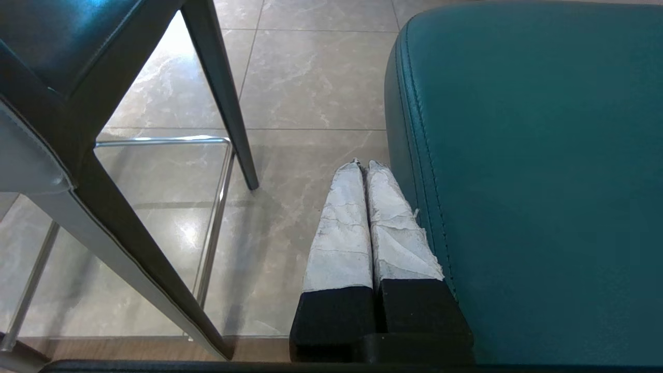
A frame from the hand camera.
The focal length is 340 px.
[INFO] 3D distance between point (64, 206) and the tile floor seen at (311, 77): 106.0 cm
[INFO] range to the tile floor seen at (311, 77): 123.4 cm
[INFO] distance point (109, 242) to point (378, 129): 87.7 cm
